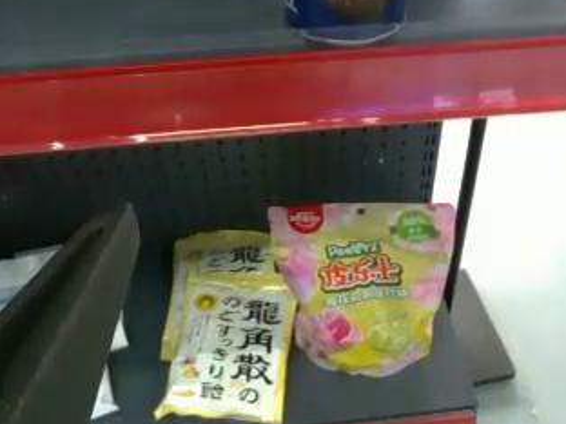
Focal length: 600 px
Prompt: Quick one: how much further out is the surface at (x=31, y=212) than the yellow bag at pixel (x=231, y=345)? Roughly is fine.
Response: ~115 millimeters

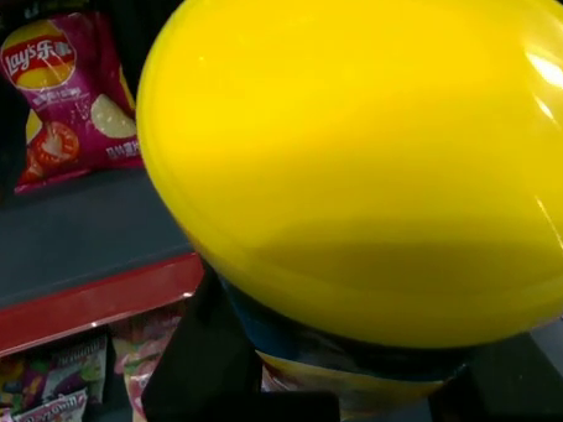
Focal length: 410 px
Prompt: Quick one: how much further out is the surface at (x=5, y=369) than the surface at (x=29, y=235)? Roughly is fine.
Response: ~339 millimeters

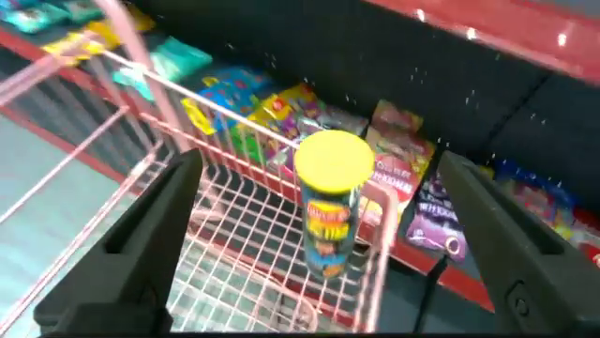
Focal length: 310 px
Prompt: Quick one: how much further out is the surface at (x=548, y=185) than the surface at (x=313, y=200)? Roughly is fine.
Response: ~370 millimeters

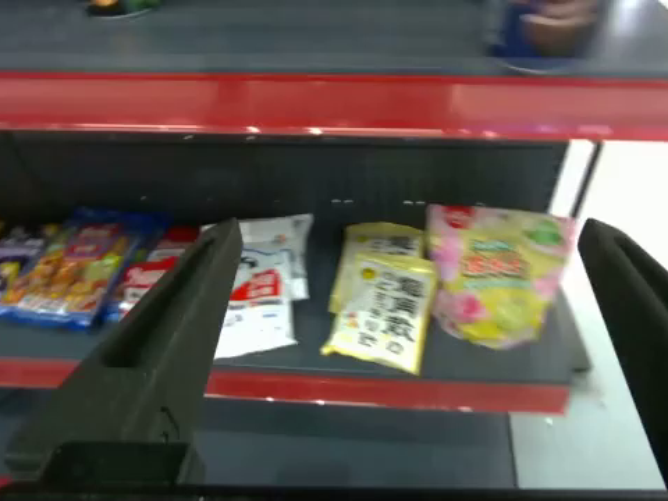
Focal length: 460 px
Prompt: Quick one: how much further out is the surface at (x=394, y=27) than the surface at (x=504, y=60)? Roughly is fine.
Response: ~77 millimeters

